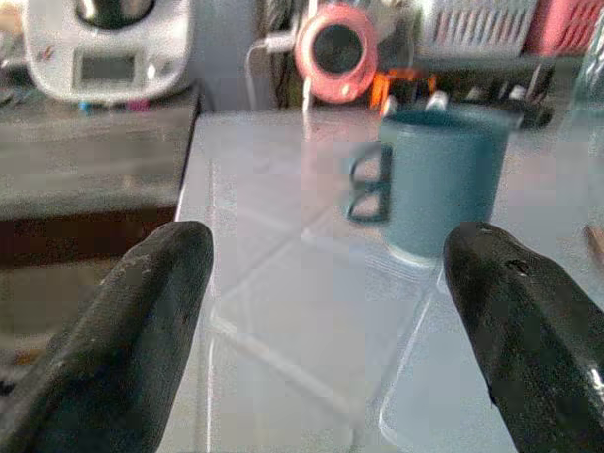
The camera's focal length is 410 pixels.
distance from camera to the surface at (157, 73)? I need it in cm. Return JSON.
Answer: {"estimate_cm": 69.9}
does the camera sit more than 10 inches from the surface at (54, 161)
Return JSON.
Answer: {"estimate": true}
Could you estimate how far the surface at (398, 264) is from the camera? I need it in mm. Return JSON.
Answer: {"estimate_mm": 264}
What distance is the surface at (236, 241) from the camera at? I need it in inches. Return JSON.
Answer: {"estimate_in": 11.5}
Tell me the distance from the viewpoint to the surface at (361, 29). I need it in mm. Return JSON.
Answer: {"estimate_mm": 622}
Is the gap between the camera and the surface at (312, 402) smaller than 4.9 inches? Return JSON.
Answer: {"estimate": false}
